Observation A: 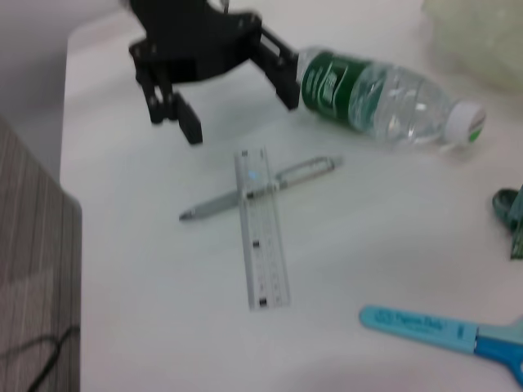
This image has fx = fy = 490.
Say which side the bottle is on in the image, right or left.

Right

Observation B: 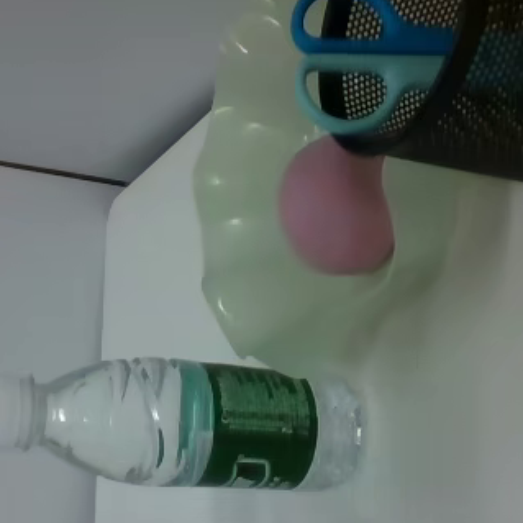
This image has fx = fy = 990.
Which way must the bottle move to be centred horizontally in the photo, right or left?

Right

